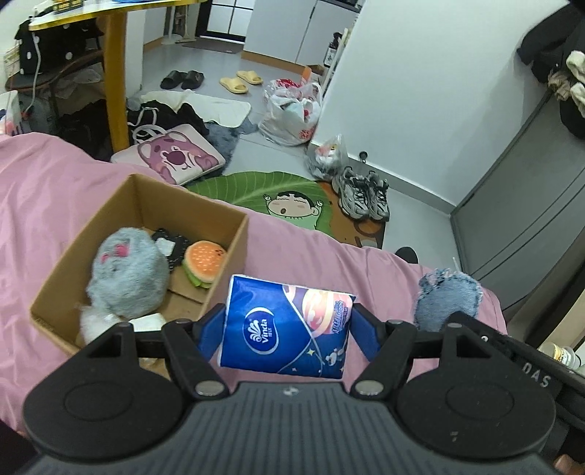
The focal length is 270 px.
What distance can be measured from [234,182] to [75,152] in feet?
2.408

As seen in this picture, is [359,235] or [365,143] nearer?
[359,235]

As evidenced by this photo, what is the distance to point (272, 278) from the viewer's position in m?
0.353

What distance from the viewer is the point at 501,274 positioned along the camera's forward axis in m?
0.921

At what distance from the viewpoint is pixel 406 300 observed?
38.3 centimetres

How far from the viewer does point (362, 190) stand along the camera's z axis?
1.119 metres

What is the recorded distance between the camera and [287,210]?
3.514 ft

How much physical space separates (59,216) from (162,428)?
1.388 ft

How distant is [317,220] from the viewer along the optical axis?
108.2 centimetres

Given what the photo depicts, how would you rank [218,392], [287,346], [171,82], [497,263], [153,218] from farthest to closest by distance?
[171,82] > [497,263] > [153,218] > [287,346] > [218,392]

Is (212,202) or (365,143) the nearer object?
(212,202)

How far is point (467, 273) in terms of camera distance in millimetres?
1154

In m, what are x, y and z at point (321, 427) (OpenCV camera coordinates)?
(0.007, 0.039, 0.048)

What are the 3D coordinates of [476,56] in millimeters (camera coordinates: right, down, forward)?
(799, -805, 732)

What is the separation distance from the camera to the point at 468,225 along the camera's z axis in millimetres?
1239

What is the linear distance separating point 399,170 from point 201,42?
231.7cm

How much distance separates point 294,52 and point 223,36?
984 millimetres

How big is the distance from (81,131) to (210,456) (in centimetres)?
128.0

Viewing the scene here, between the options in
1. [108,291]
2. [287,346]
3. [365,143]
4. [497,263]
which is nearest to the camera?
[287,346]

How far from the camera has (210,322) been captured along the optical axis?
113 millimetres

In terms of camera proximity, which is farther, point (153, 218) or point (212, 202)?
point (153, 218)

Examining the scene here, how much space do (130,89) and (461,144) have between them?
1.878 meters

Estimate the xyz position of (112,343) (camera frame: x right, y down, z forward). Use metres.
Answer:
(-0.063, 0.035, 0.078)
